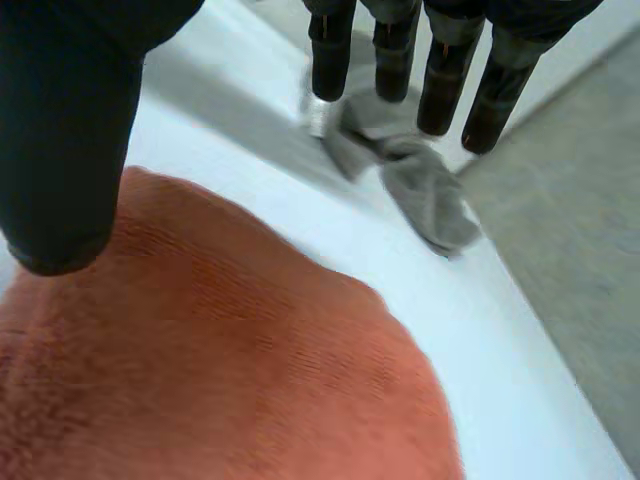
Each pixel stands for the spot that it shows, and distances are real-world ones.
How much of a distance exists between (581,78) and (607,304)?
1.390ft

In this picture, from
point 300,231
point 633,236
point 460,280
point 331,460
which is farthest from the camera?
point 633,236

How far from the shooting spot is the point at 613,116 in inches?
25.49

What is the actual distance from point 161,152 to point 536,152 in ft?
2.354

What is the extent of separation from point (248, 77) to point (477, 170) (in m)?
0.591

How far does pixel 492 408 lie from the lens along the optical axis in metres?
0.311

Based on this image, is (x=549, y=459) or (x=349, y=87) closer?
(x=549, y=459)

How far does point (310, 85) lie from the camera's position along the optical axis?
1.546 ft

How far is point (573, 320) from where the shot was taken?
580mm

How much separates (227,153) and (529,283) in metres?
0.576

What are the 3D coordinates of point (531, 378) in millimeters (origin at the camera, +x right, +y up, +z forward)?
(231, -152, 420)

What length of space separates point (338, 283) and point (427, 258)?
0.185 meters

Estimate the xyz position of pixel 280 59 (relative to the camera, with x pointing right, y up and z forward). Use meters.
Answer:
(-0.046, 0.227, 0.502)

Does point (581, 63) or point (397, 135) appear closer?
point (397, 135)

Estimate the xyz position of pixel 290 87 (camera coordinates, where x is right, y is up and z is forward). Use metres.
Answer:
(-0.030, 0.173, 0.455)

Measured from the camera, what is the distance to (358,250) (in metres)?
0.318

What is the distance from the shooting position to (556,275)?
62.2cm

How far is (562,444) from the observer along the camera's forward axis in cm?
36.6

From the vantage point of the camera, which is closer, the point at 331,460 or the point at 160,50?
the point at 331,460

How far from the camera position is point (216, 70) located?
348 millimetres

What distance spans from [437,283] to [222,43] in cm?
32.4

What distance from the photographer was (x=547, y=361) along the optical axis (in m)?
0.506

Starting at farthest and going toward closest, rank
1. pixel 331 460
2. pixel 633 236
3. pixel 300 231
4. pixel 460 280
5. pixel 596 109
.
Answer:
pixel 596 109, pixel 633 236, pixel 460 280, pixel 300 231, pixel 331 460
